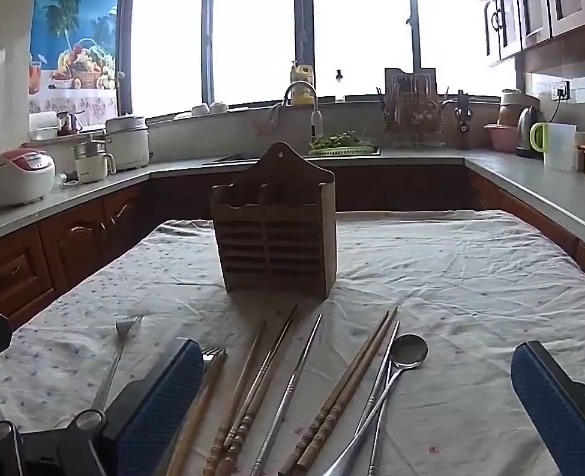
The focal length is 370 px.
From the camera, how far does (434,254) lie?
54.8 centimetres

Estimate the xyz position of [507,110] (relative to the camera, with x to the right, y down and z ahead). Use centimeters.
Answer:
(101.4, -62.5, 148.7)

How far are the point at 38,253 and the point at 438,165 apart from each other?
152.7 cm

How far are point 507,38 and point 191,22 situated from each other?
196.9 cm

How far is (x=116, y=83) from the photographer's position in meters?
2.277

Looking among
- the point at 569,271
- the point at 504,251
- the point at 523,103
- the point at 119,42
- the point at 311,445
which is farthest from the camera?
the point at 119,42

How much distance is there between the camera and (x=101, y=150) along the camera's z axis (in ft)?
5.243

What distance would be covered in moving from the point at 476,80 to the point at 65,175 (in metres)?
2.334

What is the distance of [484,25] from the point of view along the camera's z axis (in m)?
1.594

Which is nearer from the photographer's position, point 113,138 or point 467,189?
point 467,189

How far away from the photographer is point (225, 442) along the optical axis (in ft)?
0.781

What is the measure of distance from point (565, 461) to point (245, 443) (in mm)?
229

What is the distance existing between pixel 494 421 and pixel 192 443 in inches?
8.87

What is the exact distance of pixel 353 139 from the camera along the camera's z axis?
1.626 m

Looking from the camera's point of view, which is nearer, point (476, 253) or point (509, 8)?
point (476, 253)

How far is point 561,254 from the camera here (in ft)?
1.559

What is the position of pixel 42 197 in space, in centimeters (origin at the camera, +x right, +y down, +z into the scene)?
(-106.3, -16.1, 128.9)

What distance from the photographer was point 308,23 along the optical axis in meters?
1.997

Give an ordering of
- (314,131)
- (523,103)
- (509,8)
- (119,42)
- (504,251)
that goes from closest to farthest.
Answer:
(504,251) < (509,8) < (523,103) < (314,131) < (119,42)

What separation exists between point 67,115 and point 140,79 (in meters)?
0.793

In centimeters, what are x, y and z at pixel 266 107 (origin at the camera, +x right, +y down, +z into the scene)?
(-16.9, -74.4, 204.6)

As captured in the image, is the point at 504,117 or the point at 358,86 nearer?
the point at 504,117

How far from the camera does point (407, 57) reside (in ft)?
6.342
